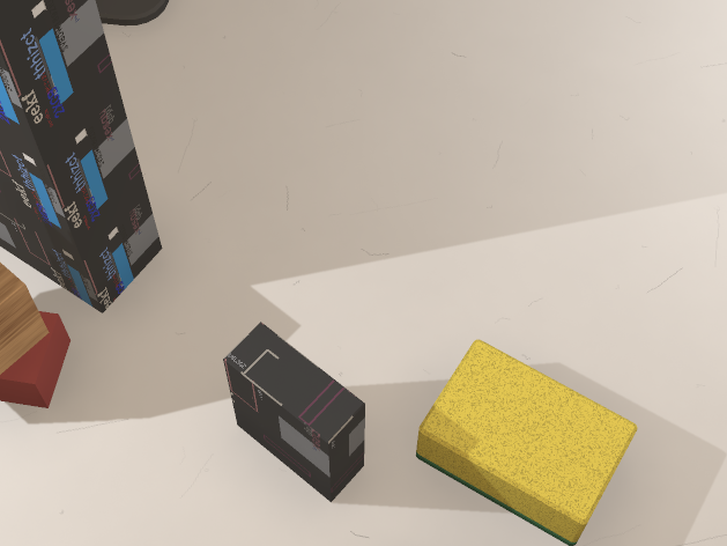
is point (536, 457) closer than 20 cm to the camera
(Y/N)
N

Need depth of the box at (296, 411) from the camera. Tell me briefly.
Approximately 58.2 cm.

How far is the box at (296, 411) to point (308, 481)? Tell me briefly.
Looks like 8.4 cm.

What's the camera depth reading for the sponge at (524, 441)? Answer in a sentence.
The depth is 62.5 cm.

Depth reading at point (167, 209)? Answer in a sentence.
It's roughly 74.5 cm from the lens.

